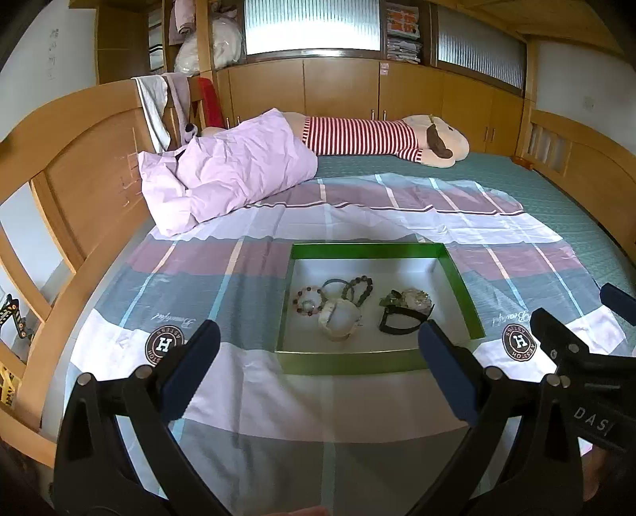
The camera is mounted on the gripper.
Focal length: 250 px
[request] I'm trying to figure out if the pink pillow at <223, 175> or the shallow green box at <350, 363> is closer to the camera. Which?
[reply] The shallow green box
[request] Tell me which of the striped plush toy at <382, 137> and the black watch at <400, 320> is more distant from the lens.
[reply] The striped plush toy
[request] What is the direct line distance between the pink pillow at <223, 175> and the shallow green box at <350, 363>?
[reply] ~57.1 cm
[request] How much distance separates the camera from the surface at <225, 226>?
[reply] ~59.3 cm
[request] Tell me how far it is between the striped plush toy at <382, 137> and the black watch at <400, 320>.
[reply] ~87.9 cm
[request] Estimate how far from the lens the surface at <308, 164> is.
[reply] ~74.2 cm
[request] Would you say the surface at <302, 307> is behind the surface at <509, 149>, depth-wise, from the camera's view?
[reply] No
